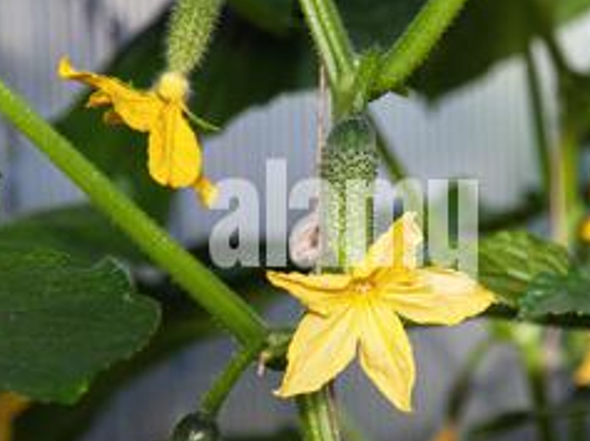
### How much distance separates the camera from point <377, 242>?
Roughly 59.9 cm.

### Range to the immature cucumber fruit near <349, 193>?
Roughly 61.9 cm.

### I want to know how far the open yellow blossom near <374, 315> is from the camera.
Roughly 60.7 cm.

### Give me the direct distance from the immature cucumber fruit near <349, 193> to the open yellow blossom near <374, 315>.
Roughly 3.1 cm.

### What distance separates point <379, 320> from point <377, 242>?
Roughly 1.9 cm.

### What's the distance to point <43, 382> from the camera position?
Roughly 58.9 cm.

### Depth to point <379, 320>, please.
Roughly 60.6 cm.

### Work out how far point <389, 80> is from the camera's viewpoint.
Roughly 63.2 cm.

